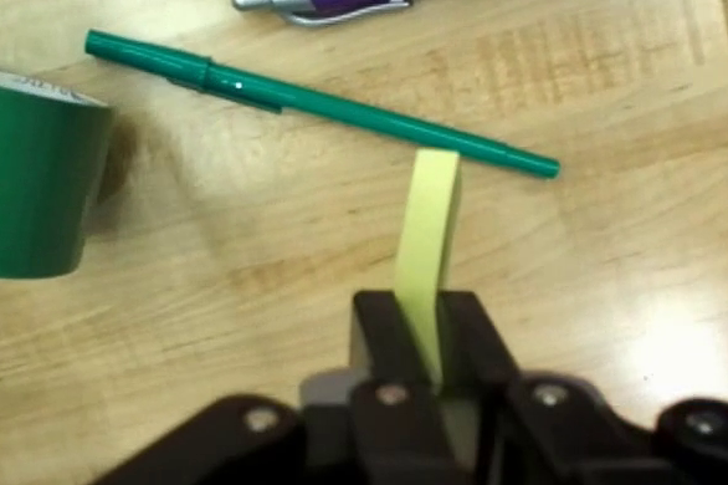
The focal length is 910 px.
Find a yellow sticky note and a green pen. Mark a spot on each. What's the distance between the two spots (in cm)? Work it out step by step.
Yellow sticky note: pixel (435, 179), depth ≈ 17.2 cm
Green pen: pixel (182, 67), depth ≈ 28.4 cm
Gap across the image ≈ 7.2 cm
Depth gap = 28.4 − 17.2 = 11.2 cm
Distance = √(gap across the image² + depth gap²) = √(7.2² + 11.2²) = 13.3 cm
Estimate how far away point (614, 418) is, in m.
0.124
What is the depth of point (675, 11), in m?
0.282
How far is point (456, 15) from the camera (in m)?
0.286
